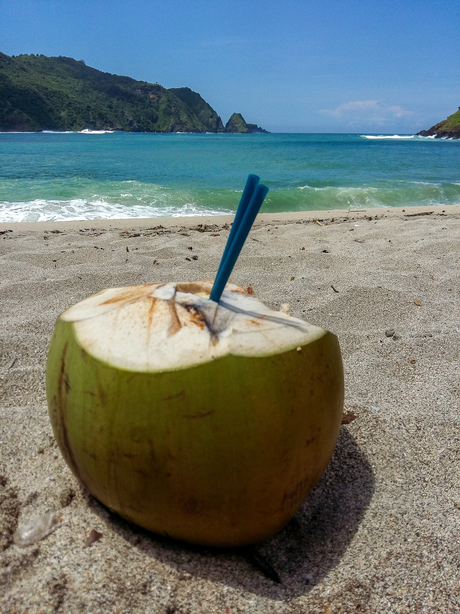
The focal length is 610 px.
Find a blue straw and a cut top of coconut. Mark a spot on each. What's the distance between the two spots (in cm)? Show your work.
Blue straw: pixel (237, 242), depth: about 34.4 cm
Cut top of coconut: pixel (181, 325), depth: about 34.2 cm
Gap across the image: about 5.6 cm
Depth gap = 34.4 - 34.2 = 0.2 cm
Total distance = sqrt(gap across the image^2 + depth gap^2) = sqrt(5.6^2 + 0.2^2) = 5.6 cm
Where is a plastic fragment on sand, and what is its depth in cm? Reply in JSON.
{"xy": [35, 529], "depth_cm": 38.7}
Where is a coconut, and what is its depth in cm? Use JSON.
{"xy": [194, 409], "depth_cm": 30.9}
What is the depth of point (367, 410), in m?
0.528
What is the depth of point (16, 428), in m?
0.490
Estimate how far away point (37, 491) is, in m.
0.420
